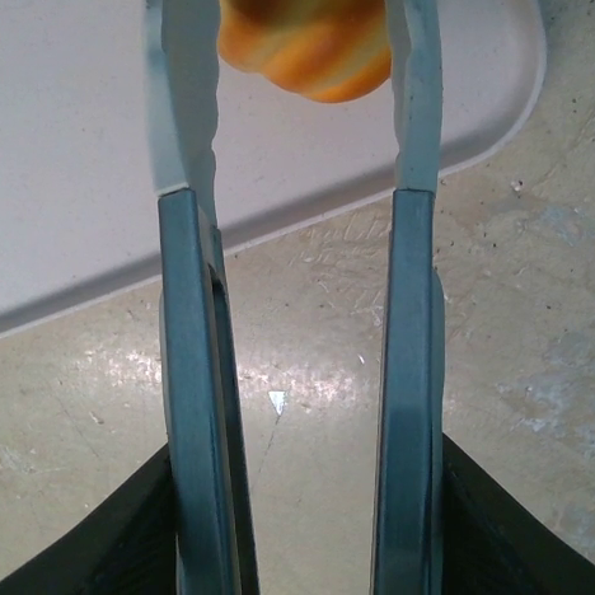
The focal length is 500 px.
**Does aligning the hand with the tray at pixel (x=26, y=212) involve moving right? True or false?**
false

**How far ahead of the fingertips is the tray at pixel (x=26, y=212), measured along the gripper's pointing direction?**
14.2 centimetres

